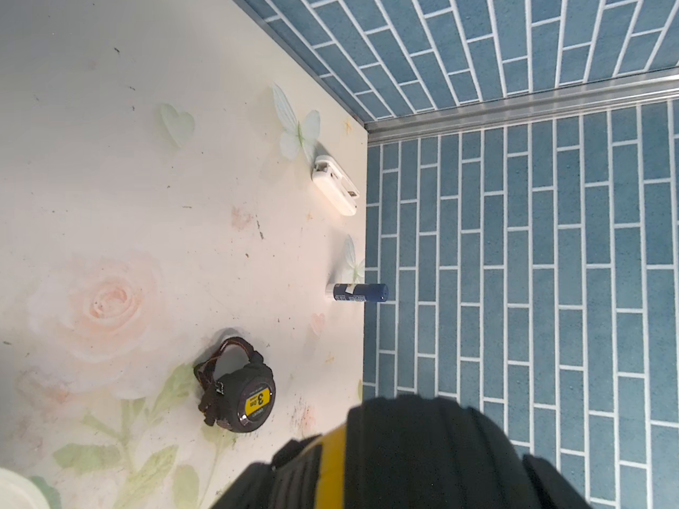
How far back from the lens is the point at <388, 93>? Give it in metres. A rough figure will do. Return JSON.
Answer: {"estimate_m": 0.63}
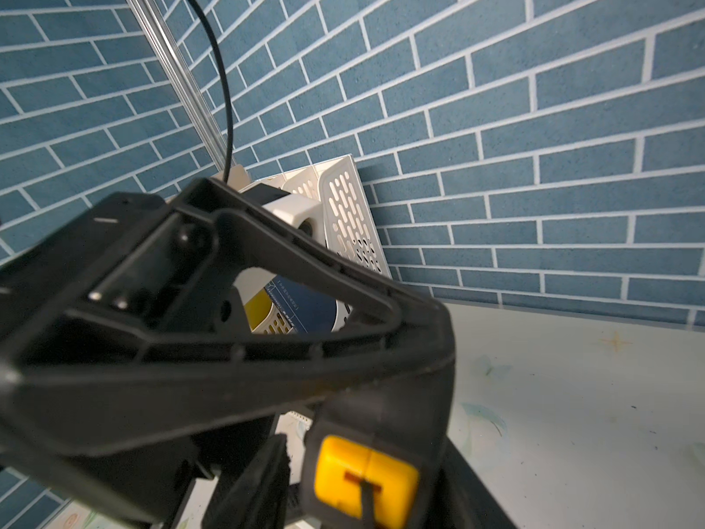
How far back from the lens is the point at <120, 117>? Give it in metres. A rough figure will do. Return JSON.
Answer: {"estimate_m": 0.57}
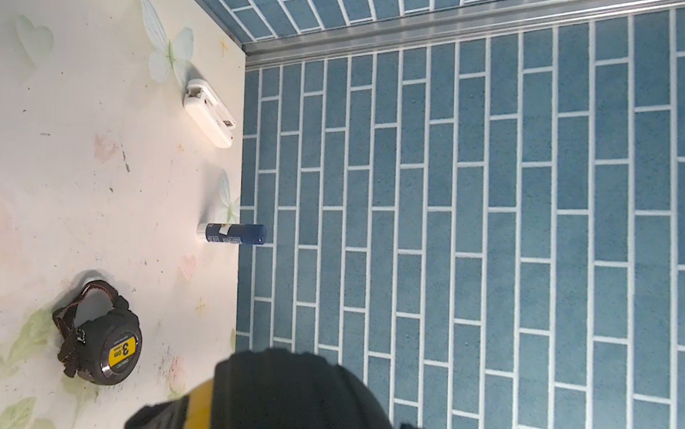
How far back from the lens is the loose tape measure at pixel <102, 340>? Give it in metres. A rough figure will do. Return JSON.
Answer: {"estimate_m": 0.30}
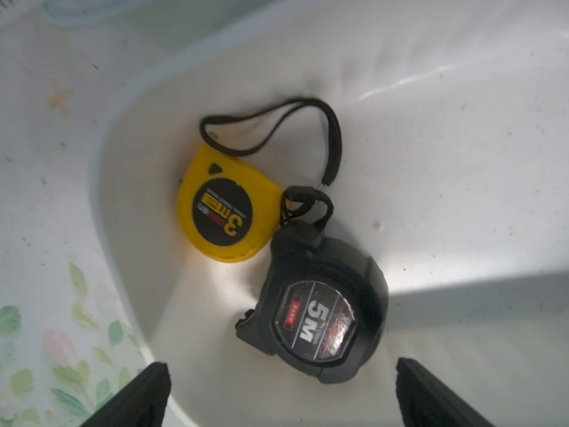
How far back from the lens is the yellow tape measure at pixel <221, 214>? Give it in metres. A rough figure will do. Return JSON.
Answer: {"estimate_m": 0.13}
